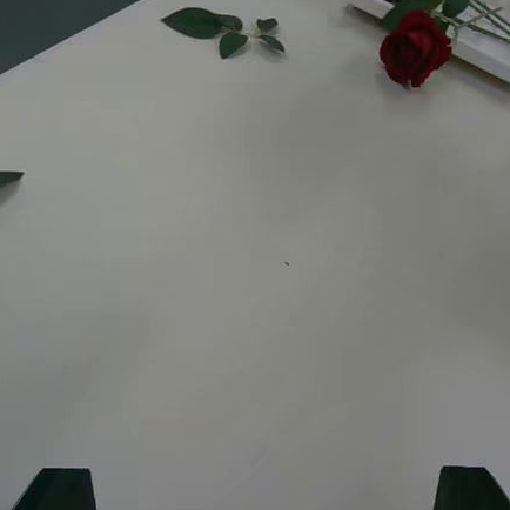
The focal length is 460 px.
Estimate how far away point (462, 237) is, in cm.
50.1
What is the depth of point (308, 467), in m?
0.336
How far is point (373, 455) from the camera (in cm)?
35.1
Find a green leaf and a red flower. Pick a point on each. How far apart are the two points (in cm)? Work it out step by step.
Green leaf: pixel (229, 44), depth: about 58.4 cm
Red flower: pixel (417, 46), depth: about 57.5 cm
Gap across the image: about 23.7 cm
Depth gap = 58.4 - 57.5 = 0.9 cm
Total distance = sqrt(gap across the image^2 + depth gap^2) = sqrt(23.7^2 + 0.9^2) = 23.7 cm
